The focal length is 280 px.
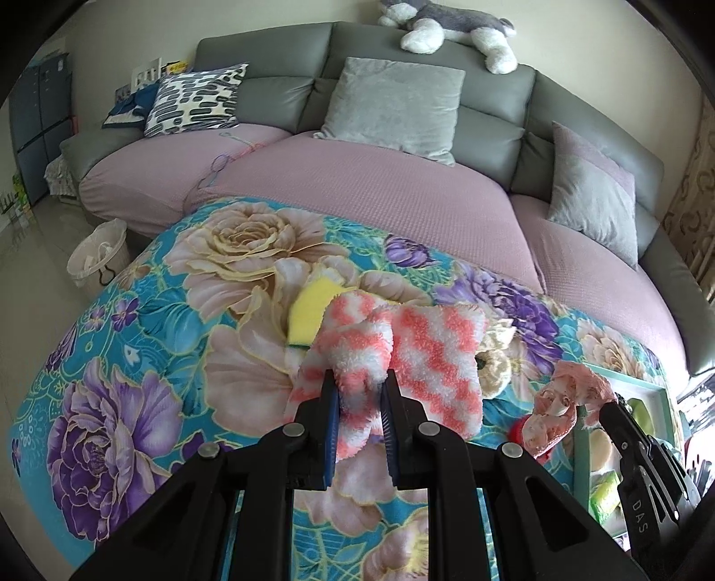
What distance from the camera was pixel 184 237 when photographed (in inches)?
12.85

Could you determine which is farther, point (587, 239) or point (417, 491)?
point (587, 239)

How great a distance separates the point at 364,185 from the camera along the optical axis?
49.8 cm

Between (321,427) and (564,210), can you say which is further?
(564,210)

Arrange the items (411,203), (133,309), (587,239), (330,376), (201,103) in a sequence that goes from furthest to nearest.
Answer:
1. (201,103)
2. (587,239)
3. (411,203)
4. (133,309)
5. (330,376)

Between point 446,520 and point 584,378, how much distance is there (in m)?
0.175

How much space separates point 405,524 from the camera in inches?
6.58

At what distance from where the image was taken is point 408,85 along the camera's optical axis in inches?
23.87

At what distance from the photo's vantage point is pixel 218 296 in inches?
10.65

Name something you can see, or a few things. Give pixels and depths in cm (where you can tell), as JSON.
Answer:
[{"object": "floral tablecloth", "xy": [134, 358], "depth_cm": 21.0}, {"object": "red ring", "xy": [519, 431]}, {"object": "fluffy pink-and-white zigzag cloth", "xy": [402, 353], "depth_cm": 12.1}, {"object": "basket", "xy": [98, 250]}]

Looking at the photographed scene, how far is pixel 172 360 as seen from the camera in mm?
222

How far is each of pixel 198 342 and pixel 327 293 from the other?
13.9cm

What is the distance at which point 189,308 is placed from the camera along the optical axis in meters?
0.253

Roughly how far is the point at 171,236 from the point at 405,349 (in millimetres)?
381

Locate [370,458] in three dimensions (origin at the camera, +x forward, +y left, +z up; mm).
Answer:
(203, -12, -125)

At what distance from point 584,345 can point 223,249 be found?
0.539 meters

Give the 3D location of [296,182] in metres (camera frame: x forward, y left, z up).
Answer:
(0.483, 0.115, 0.241)

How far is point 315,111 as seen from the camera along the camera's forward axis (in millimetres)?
806
